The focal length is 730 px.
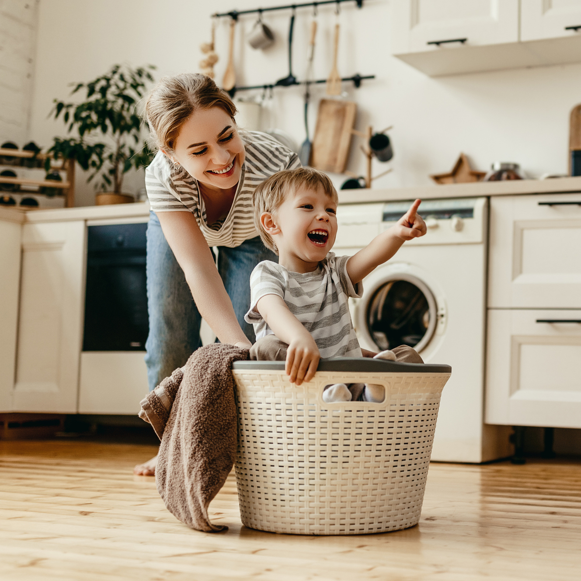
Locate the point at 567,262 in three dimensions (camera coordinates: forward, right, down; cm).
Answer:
(202, 77, -8)

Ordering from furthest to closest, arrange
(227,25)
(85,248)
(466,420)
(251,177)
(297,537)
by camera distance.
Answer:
(227,25) > (85,248) > (466,420) > (251,177) > (297,537)

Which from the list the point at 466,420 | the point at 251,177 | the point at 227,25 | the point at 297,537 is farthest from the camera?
the point at 227,25

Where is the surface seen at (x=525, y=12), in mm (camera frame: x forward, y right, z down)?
(2254, 728, -863)

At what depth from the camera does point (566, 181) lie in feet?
6.64

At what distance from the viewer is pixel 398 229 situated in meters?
1.16

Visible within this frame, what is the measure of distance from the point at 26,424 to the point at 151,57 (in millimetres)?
1631

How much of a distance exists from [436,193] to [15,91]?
6.88ft

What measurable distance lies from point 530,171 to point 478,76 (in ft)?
1.33

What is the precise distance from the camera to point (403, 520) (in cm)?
110

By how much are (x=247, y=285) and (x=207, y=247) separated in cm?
21

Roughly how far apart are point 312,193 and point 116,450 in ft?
4.61

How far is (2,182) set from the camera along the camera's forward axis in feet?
9.64

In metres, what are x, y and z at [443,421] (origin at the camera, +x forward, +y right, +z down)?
(2.08, 0.44, 0.37)

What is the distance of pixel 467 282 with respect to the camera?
82.1 inches

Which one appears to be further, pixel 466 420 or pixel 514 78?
pixel 514 78

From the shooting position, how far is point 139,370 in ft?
8.12

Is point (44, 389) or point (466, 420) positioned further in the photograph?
point (44, 389)

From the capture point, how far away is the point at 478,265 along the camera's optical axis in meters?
2.08

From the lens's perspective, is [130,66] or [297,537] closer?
[297,537]

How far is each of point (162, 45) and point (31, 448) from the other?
1.80 meters

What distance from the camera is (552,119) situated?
2553 millimetres

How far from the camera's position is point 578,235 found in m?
2.01
